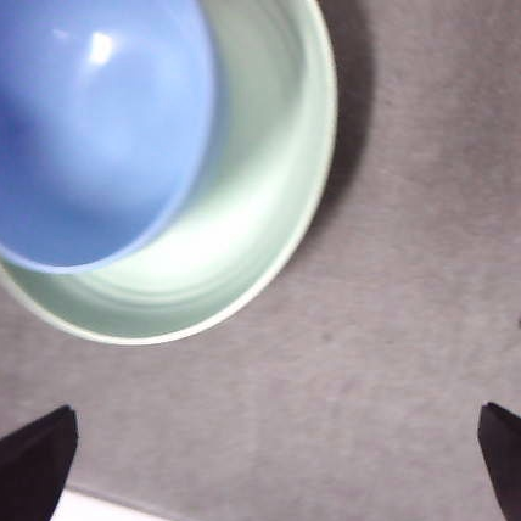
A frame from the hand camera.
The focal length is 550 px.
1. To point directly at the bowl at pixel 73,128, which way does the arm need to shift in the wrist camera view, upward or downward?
up
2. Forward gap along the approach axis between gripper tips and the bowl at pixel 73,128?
18.5 centimetres
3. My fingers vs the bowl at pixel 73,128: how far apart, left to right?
left 10.3 centimetres
